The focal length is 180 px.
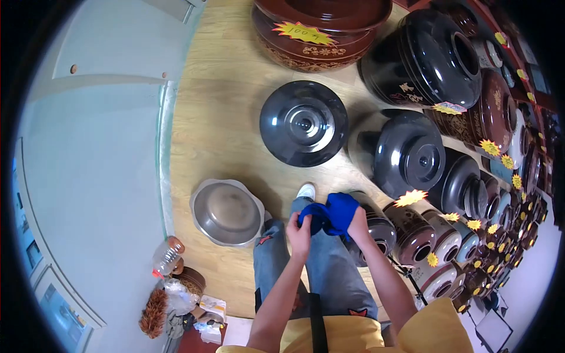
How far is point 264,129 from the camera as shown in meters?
0.545

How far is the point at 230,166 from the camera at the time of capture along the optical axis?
90.5cm

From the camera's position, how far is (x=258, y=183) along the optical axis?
0.941m

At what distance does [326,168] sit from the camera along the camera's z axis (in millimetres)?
891

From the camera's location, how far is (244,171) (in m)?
0.919

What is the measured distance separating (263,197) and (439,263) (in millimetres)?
1142

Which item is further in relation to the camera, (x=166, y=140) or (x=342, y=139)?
(x=166, y=140)

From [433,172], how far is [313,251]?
49.3cm

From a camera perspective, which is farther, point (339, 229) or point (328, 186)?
point (328, 186)

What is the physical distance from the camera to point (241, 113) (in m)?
0.822

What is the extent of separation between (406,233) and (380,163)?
0.471m

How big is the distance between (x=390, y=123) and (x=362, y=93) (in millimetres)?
333

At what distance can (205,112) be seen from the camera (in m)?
0.789

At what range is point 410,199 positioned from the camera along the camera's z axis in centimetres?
56.6

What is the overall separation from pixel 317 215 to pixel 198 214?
73.9 cm

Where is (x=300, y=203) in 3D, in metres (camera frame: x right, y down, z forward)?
(0.049, 0.083, 0.882)

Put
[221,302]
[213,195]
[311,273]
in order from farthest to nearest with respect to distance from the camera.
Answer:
[221,302] > [213,195] > [311,273]

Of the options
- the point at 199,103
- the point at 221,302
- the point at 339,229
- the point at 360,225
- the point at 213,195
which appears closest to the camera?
the point at 360,225

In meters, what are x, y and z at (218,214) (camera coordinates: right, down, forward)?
(-0.394, 0.157, 0.940)

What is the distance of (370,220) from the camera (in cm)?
70.0

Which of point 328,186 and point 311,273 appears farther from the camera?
point 328,186

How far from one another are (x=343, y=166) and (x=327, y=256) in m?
0.496

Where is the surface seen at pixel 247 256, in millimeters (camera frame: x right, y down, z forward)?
(-259, 428, 1024)
